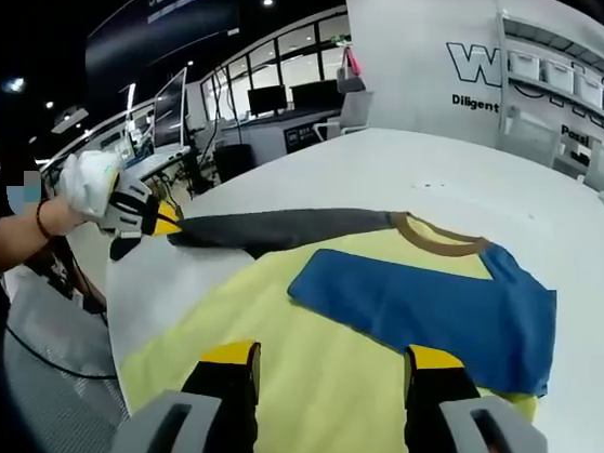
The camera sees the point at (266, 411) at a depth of 5 inches.
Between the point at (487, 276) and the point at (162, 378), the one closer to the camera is the point at (162, 378).
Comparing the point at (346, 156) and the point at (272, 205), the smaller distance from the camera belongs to the point at (272, 205).
